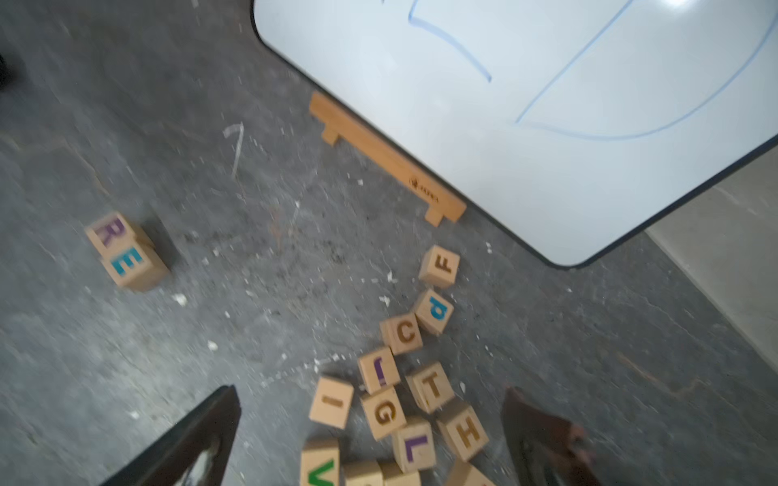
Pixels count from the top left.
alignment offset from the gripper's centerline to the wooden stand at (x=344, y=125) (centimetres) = left by 3.4, then up by 6.4
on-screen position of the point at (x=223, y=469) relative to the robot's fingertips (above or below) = below
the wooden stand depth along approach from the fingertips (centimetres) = 23.9
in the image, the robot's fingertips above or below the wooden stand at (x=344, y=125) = below
